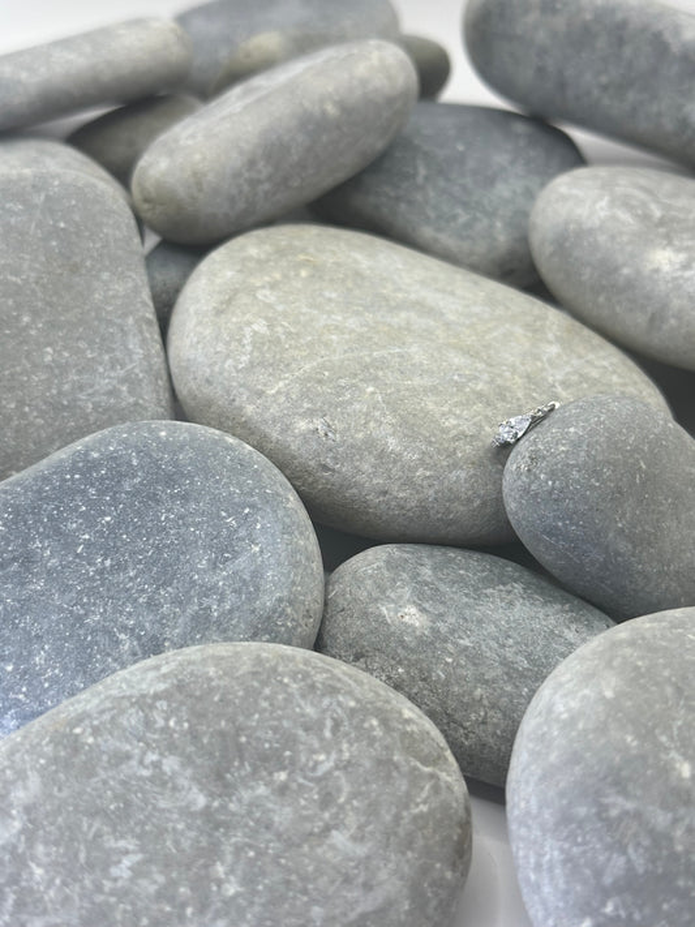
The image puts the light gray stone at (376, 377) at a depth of 32.4 centimeters.
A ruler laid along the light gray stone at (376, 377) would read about 9.3 centimeters.
